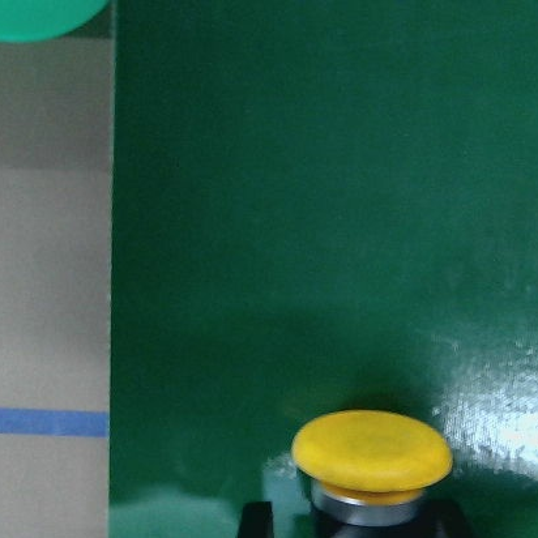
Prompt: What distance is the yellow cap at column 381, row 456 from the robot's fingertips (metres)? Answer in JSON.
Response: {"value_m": 0.029}

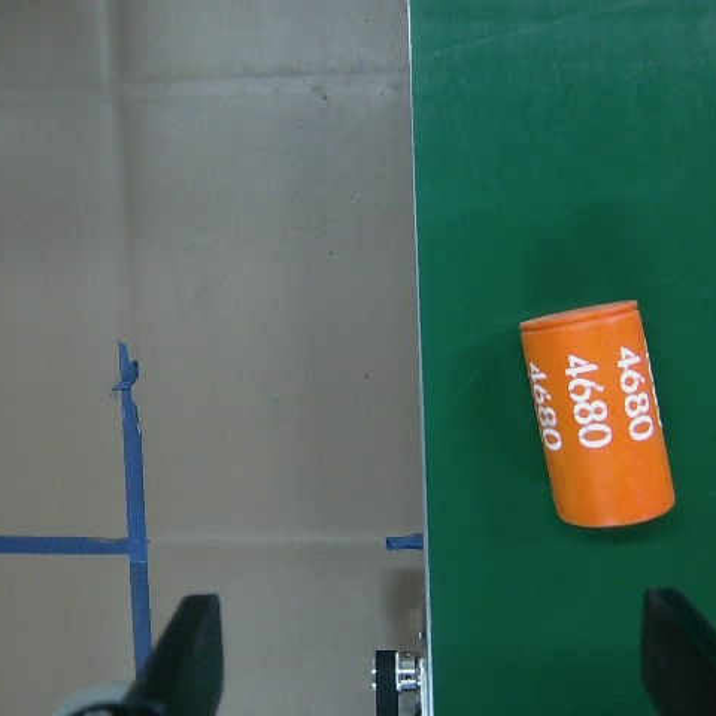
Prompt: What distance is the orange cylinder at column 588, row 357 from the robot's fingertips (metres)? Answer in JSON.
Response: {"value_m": 0.137}

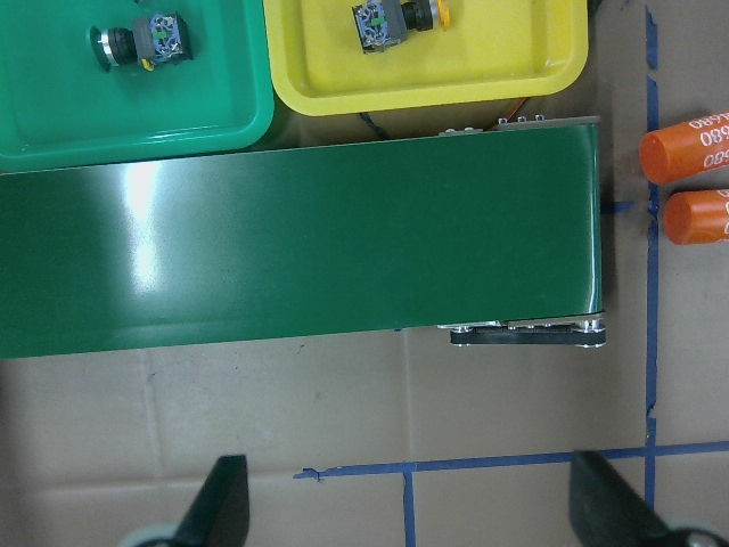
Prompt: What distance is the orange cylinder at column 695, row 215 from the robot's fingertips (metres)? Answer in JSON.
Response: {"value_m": 0.412}

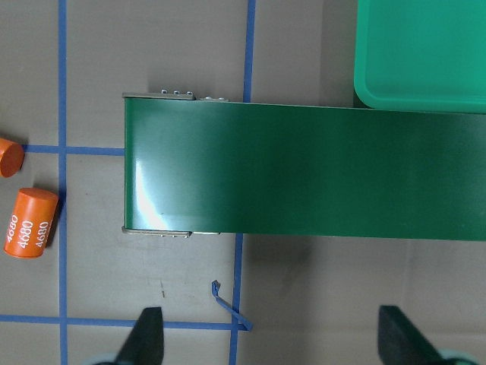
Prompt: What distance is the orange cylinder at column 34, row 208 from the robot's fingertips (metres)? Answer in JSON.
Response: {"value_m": 0.386}

